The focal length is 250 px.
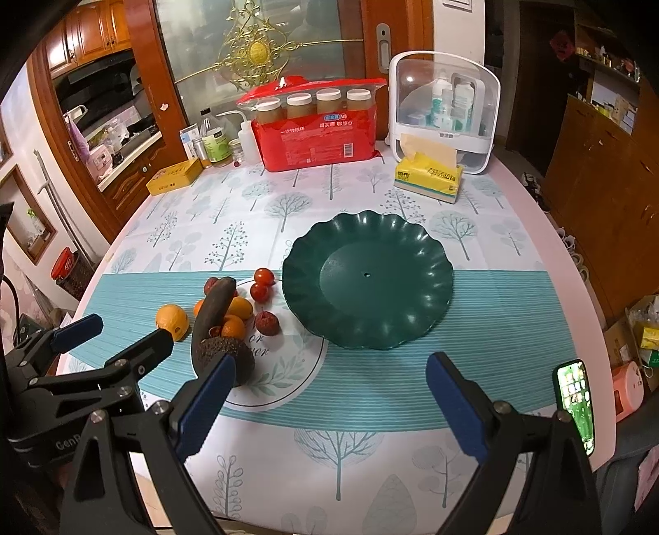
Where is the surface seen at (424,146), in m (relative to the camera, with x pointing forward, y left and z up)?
(0.450, -0.200, 0.290)

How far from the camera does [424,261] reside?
1.165 feet

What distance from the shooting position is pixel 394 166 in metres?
0.557

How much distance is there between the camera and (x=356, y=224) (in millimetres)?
411

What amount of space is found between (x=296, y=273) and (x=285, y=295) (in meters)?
0.046

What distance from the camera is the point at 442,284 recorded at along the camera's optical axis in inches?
12.53

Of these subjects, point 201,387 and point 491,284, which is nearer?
point 201,387

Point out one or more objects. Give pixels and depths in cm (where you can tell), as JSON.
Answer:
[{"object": "lit phone", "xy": [574, 403]}, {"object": "empty dark green scalloped dish", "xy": [366, 280], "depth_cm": 35.3}]

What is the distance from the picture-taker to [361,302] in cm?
33.3

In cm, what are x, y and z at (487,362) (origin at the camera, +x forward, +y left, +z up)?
(26.8, -20.2, -10.2)

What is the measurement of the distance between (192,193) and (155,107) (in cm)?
40.8

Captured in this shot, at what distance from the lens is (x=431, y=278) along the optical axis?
0.334 metres

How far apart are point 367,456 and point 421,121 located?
2.037ft

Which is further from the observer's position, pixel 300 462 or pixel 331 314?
pixel 331 314

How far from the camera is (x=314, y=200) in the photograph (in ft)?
1.619

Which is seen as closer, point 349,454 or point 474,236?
point 349,454

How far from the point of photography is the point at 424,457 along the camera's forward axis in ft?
0.699

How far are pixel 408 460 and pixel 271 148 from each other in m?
0.636
